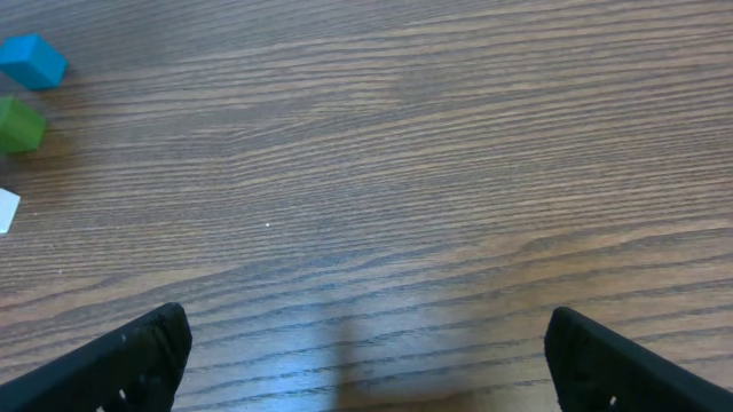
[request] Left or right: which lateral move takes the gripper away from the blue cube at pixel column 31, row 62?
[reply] Right
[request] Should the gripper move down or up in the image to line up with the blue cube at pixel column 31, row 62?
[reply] Up
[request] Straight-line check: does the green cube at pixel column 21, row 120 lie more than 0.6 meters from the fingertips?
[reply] Nope
